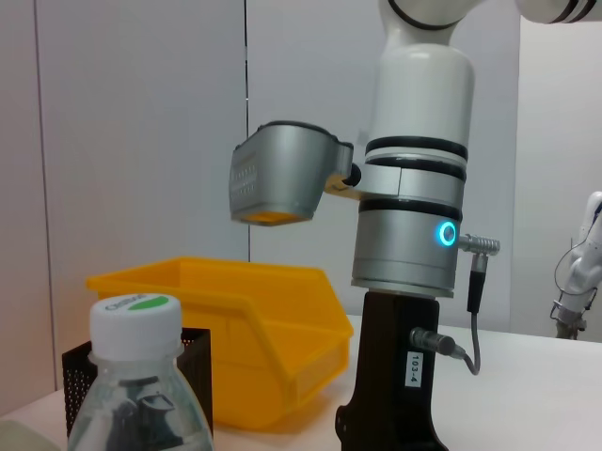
1. Taking 110 centimeters as the threshold, is point (317, 307) beyond it from the camera?
[A] No
[B] Yes
A
2. Which one is closer to the lens, point (221, 431) or point (126, 398), in this image?
[A] point (221, 431)
[B] point (126, 398)
B
3. In this picture, how far from the camera is point (105, 228)?
[A] 126.2 centimeters
[B] 63.9 centimeters
B
4. How far does the camera sit from point (63, 257)?
[A] 34.8 centimeters
[B] 58.5 centimeters
[C] 98.3 centimeters
B
5. Looking at this photo, is point (79, 219) or point (542, 101) farther from where the picture was taken?
[A] point (79, 219)
[B] point (542, 101)
B
6. How far off is point (542, 101) from point (63, 257)?
[A] 48.6 centimeters
[B] 222.9 centimeters
[C] 80.8 centimeters
[D] 134.2 centimeters
B
7. Tell me the distance between point (126, 398) and point (79, 219).
[A] 21.2 centimeters
[B] 43.7 centimeters
B
